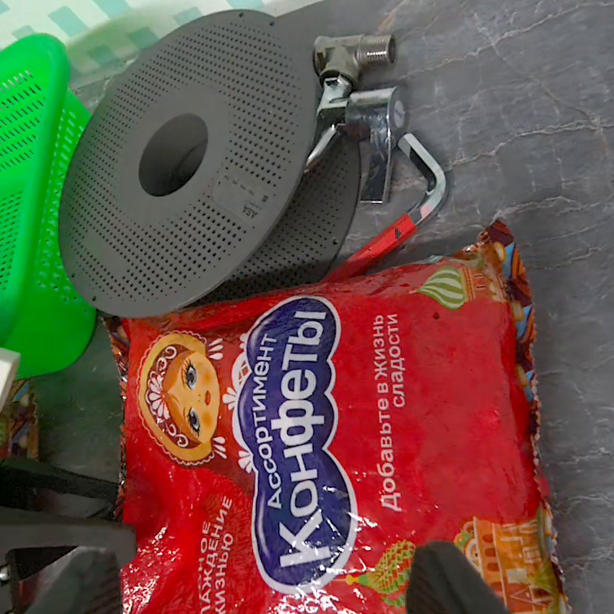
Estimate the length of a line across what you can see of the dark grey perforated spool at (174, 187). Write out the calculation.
Actual span ≈ 19.6 cm
Edge pixels: (103, 310), (272, 19)
Span in pixels = √((272 - 103)² + (310 - 19)²) = 337 px
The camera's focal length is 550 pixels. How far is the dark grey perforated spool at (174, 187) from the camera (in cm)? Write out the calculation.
Distance from the camera = focal length × actual span / span in pixels = 550 × 19.6 / 337 = 32.0 cm
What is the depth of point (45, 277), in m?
0.37
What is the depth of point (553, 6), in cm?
31.3
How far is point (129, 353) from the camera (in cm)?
33.2
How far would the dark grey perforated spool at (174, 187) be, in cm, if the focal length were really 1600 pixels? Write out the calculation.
Distance from the camera = focal length × actual span / span in pixels = 1600 × 19.6 / 337 = 93.1 cm
